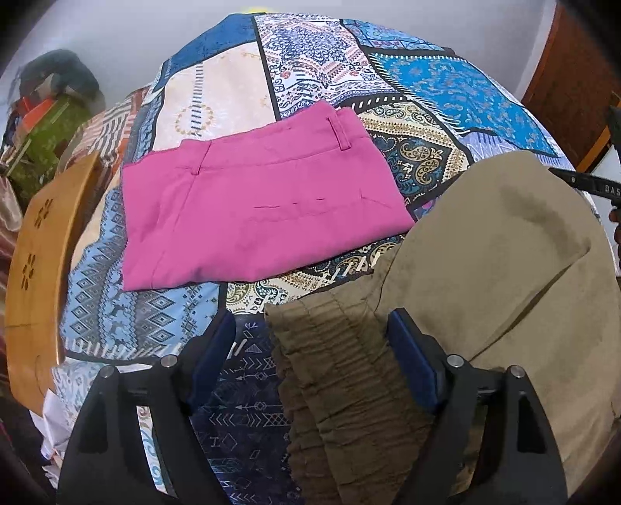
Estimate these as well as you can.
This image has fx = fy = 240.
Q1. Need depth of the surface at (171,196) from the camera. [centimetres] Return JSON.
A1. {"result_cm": 20.4}

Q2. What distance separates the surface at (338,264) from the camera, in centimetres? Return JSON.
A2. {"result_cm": 17.3}

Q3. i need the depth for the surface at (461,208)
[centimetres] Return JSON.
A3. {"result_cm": 12.0}

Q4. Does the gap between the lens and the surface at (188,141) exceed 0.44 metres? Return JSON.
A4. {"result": false}

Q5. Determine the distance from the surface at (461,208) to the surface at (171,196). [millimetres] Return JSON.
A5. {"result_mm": 245}

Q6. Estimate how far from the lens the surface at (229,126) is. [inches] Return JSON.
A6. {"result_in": 9.8}

